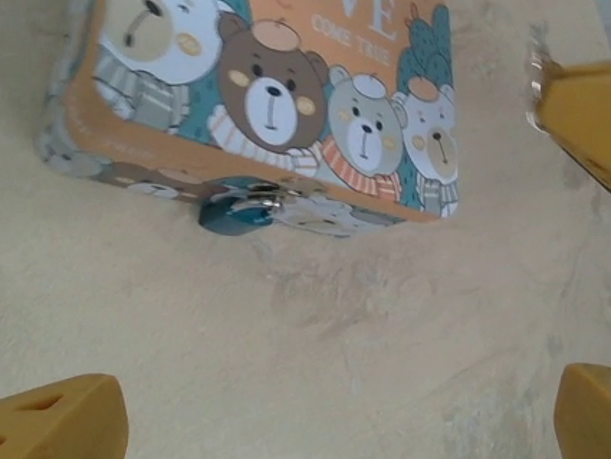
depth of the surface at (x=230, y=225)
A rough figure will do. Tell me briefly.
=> About 26 cm.
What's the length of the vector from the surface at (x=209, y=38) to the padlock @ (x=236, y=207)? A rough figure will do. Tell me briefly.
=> Around 8 cm.
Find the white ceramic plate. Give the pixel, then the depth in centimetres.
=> I can't find the white ceramic plate in this picture.
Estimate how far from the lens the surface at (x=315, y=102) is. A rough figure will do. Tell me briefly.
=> Looks like 22 cm.
